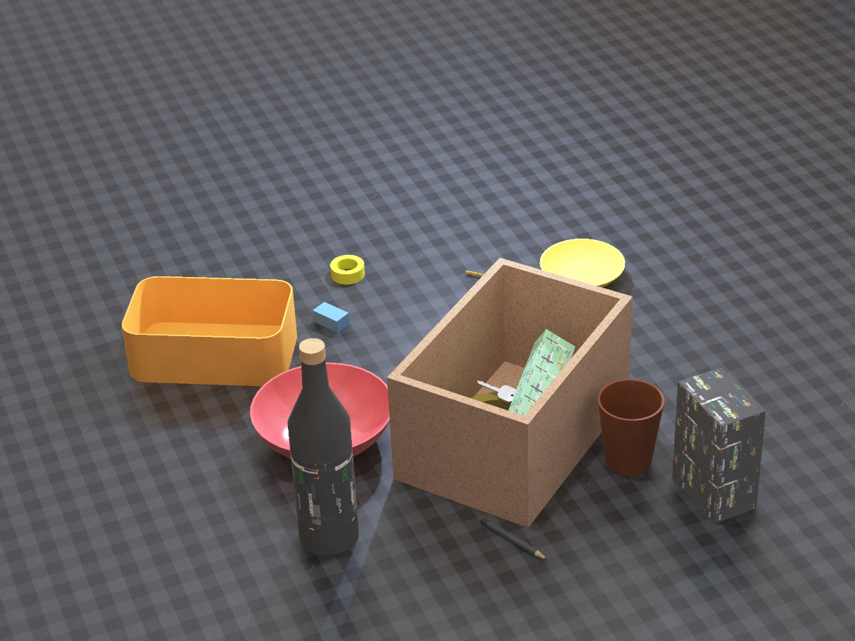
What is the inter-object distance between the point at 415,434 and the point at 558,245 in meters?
0.561

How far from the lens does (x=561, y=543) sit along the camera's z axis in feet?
7.528

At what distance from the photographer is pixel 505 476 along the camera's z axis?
228.9 cm

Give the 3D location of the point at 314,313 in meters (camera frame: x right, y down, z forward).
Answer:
(-0.166, -0.010, 2.682)

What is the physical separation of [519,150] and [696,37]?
51.3 centimetres

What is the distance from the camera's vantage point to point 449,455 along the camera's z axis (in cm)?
232.2

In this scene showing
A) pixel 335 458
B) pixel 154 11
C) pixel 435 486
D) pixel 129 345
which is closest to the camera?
pixel 335 458

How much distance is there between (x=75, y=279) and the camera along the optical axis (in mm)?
2803

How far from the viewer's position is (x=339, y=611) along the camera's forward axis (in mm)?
2212

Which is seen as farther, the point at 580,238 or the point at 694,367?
the point at 580,238

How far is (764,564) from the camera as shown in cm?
225.1

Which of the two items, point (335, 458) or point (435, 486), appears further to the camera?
point (435, 486)

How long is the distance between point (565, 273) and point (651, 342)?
0.207 meters

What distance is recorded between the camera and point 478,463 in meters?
2.302

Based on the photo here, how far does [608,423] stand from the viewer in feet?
7.688

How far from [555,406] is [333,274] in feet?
1.965

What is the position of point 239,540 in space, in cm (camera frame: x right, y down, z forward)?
(-23.8, 28.0, 231.9)
